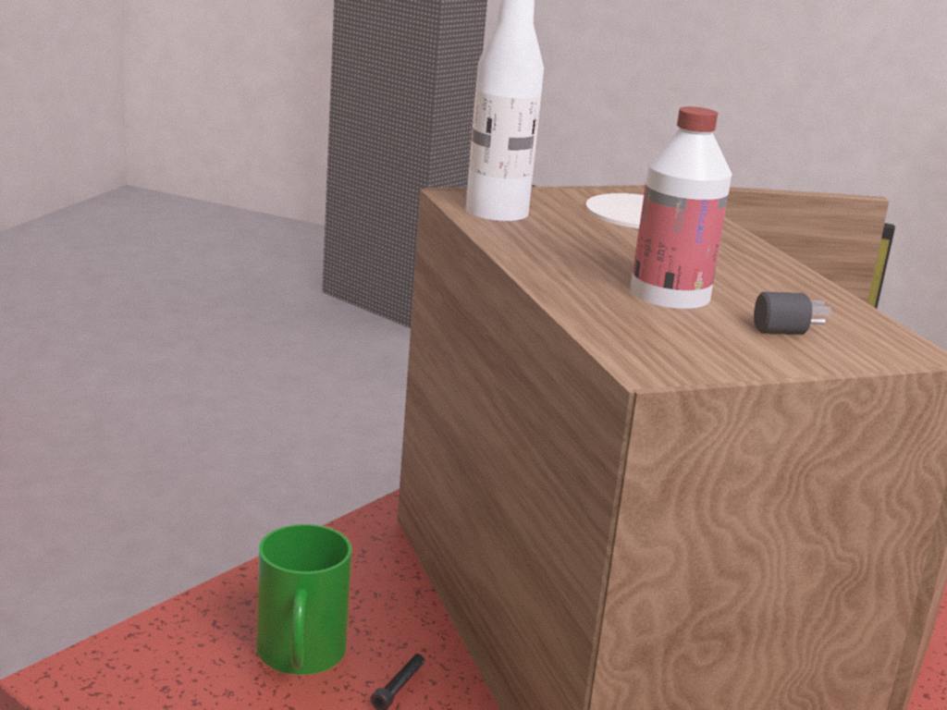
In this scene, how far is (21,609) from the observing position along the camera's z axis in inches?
101.43

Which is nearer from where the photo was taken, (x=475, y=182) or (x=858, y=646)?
(x=858, y=646)

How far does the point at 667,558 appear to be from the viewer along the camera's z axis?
2.990 ft

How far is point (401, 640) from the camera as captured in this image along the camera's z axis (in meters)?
1.202

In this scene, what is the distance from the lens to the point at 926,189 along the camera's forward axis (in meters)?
4.195

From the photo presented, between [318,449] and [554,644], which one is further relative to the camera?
[318,449]

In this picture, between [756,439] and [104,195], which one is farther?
[104,195]

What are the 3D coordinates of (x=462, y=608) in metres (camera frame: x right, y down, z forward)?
(-0.010, 0.241, 1.203)

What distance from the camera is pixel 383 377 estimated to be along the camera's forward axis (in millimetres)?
3770

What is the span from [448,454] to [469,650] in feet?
0.608

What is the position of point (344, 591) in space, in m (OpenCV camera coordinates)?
(-0.116, 0.212, 1.135)

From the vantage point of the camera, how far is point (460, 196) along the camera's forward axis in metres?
1.243

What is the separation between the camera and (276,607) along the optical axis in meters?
1.118

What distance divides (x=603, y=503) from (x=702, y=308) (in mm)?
203

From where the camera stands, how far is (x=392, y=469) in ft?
10.679

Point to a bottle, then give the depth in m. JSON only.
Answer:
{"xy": [682, 215], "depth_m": 0.975}

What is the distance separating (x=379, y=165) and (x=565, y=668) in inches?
125.97

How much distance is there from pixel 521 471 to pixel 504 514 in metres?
0.060

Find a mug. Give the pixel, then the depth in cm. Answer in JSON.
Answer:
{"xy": [303, 599], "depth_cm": 109.0}
